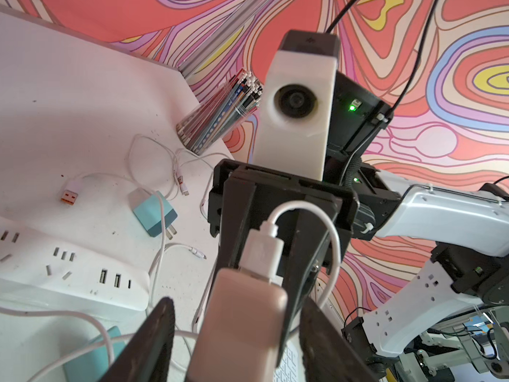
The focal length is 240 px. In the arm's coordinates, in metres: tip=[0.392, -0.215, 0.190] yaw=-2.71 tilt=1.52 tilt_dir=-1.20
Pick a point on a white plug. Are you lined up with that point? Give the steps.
White plug: pixel (261, 252)
Spot straight below the gripper: (234, 310)
Offset right in the image ≈ -0.006 m (as if seen from straight overhead; perspective puts the point's pixel right of the landing spot)
Offset up in the image ≈ 0.011 m
Image right, in the arm's axes = (cos(yaw), sin(yaw)) = (cos(-2.71), sin(-2.71)) = (-0.908, -0.418)
Image up, in the arm's axes = (-sin(yaw), cos(yaw)) = (0.418, -0.908)
Move = offset right * image right + offset up * image up = -0.006 * (-0.908, -0.418) + 0.011 * (0.418, -0.908) = (0.010, -0.007) m
Goal = tip + move = (0.392, -0.215) + (0.010, -0.007) = (0.402, -0.222) m
Length of the move = sqrt(0.010^2 + (-0.007)^2) = 0.012 m
Lined up (within 0.02 m)? 0.012 < 0.02, so yes
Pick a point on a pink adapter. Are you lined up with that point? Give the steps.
Pink adapter: pixel (238, 331)
Spot straight below the gripper: (234, 310)
Offset right in the image ≈ -0.003 m
Offset up in the image ≈ -0.011 m
Image right, in the arm's axes = (cos(yaw), sin(yaw)) = (cos(-2.71), sin(-2.71)) = (-0.908, -0.418)
Image up, in the arm's axes = (-sin(yaw), cos(yaw)) = (0.418, -0.908)
Move = offset right * image right + offset up * image up = -0.003 * (-0.908, -0.418) + (-0.011) * (0.418, -0.908) = (-0.002, 0.011) m
Goal = tip + move = (0.392, -0.215) + (-0.002, 0.011) = (0.390, -0.204) m
Length of the move = sqrt((-0.002)^2 + 0.011^2) = 0.011 m
Lined up (within 0.02 m)? 0.011 < 0.02, so yes
